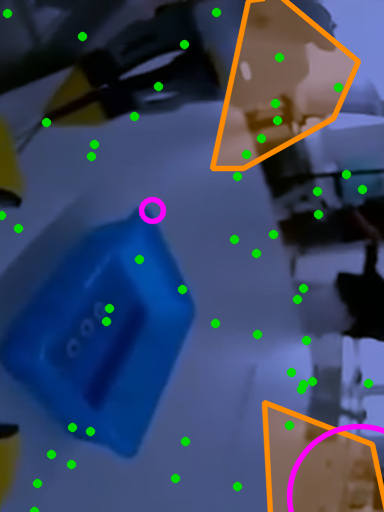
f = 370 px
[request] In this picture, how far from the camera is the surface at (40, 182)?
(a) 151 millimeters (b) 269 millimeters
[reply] (b) 269 millimeters
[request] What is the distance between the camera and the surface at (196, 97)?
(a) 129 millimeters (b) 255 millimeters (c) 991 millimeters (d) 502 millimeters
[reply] (b) 255 millimeters
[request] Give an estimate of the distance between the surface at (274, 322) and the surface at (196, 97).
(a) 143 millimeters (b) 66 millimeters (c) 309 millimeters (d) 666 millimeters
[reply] (d) 666 millimeters
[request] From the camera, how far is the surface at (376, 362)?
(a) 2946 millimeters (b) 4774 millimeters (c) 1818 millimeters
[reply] (b) 4774 millimeters
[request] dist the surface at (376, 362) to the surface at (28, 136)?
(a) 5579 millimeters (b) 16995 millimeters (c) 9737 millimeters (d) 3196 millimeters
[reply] (a) 5579 millimeters
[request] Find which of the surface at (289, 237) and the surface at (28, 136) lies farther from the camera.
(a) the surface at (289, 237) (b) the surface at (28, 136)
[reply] (a) the surface at (289, 237)
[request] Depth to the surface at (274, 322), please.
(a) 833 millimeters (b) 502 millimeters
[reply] (a) 833 millimeters
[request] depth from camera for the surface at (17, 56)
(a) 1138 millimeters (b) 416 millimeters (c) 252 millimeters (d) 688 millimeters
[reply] (c) 252 millimeters
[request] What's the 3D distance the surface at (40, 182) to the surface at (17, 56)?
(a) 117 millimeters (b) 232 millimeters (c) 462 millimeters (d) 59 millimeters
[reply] (a) 117 millimeters
